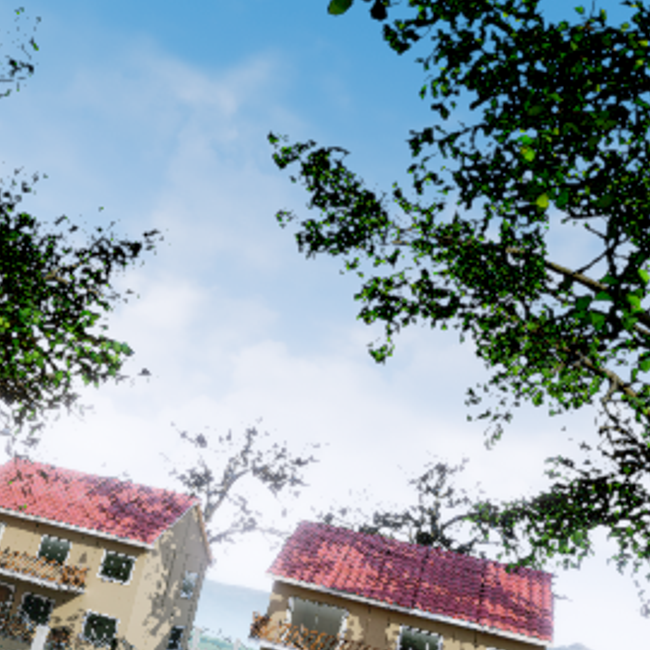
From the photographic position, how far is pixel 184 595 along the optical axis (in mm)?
48833

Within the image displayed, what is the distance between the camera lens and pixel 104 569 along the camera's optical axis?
42932 millimetres

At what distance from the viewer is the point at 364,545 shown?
44458 mm

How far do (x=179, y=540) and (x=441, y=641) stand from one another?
16.3 metres

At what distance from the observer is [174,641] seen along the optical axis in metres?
48.4

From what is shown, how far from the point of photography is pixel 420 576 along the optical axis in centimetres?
4199

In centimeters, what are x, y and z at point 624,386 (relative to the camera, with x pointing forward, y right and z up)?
(2867, 1025, -187)

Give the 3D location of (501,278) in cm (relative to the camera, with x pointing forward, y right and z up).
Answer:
(2692, 583, 181)

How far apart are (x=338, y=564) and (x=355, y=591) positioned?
8.60 ft

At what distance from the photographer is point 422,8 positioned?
330 inches

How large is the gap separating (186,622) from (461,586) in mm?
18281

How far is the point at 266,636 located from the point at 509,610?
11768mm

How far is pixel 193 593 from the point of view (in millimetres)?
50436

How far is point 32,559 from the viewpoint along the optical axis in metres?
40.7

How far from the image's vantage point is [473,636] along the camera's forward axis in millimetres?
38870

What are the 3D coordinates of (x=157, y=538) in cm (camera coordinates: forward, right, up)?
(4316, -942, -1128)

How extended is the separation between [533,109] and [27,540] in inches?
1784

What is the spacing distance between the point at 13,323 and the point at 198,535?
4327 cm
